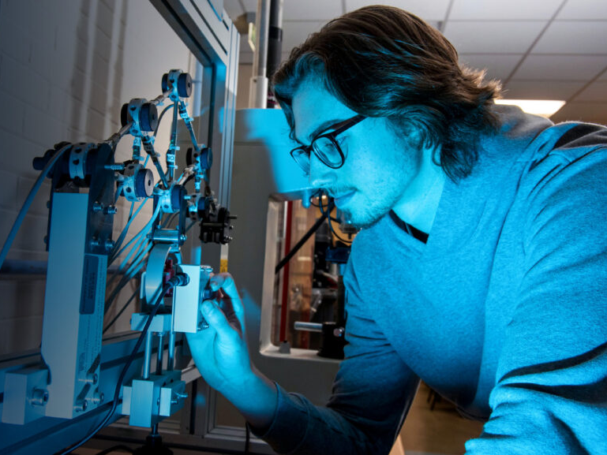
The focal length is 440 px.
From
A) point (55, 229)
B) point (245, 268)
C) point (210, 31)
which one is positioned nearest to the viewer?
point (55, 229)

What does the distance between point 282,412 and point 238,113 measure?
870 mm

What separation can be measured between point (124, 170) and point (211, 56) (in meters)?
0.62

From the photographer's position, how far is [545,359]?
1.49 ft

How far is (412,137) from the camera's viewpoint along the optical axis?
92 centimetres

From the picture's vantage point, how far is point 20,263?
1.21 metres

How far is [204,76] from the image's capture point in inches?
47.2

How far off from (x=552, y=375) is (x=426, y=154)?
1.96 feet

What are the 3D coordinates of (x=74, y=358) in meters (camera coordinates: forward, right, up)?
(0.56, -0.29, -0.17)

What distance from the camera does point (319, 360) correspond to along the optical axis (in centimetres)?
133

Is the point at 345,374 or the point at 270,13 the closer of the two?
the point at 345,374

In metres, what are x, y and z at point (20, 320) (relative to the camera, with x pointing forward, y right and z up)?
(1.42, -0.92, -0.30)

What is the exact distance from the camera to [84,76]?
5.31 feet

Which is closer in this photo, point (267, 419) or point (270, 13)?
point (267, 419)

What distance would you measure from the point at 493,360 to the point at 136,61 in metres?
1.86

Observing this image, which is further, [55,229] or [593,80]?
[593,80]

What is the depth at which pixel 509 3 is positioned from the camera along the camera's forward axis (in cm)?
285

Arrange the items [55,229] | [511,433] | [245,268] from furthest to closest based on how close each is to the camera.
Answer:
[245,268] → [55,229] → [511,433]

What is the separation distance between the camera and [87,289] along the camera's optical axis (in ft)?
1.89

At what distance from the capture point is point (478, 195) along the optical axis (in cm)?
76

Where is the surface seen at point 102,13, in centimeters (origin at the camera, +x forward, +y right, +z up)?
(172, -79, 84)

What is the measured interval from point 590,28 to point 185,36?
128 inches

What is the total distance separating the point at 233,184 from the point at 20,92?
2.36 feet
